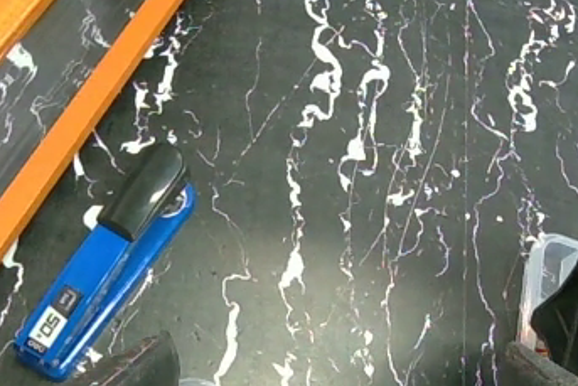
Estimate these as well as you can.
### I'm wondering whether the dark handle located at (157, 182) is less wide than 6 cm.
Yes.

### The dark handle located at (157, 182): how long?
6.1 cm.

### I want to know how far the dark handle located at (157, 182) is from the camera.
38.6 cm.

